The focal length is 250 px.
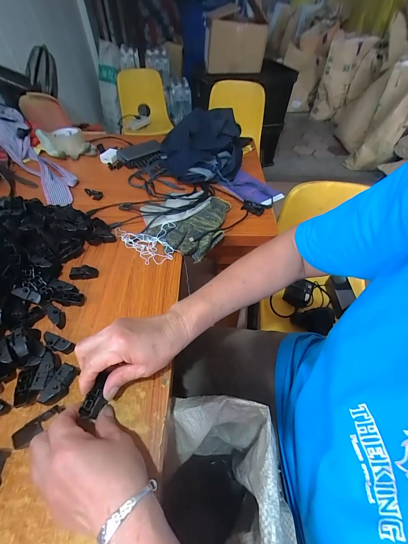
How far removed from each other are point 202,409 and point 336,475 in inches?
6.71

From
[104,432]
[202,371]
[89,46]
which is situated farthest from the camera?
[89,46]

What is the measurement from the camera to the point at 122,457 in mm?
229

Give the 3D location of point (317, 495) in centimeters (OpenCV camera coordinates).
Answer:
(11.3, 22.3, 24.5)

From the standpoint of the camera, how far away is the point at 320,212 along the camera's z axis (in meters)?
0.713

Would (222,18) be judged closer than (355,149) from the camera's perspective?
Yes

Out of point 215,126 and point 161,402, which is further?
point 215,126

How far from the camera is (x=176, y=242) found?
0.470 metres

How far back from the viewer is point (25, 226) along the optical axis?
454 millimetres

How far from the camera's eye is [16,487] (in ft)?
0.850

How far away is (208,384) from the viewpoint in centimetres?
43.2

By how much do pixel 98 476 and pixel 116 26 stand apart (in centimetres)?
254.2

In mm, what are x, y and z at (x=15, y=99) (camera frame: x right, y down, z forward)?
(-905, -827, 1179)

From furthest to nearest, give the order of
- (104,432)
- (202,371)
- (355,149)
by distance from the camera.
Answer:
(355,149) > (202,371) > (104,432)

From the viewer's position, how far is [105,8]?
1769mm

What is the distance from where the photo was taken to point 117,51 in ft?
6.019

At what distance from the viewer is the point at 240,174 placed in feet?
2.136

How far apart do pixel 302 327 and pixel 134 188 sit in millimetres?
587

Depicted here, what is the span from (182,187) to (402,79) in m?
2.501

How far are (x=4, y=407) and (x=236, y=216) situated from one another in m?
0.498

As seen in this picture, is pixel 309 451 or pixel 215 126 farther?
pixel 215 126

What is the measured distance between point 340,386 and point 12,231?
1.791 feet

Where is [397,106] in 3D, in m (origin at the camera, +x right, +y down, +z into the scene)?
(1.496, -1.280, 1.897)
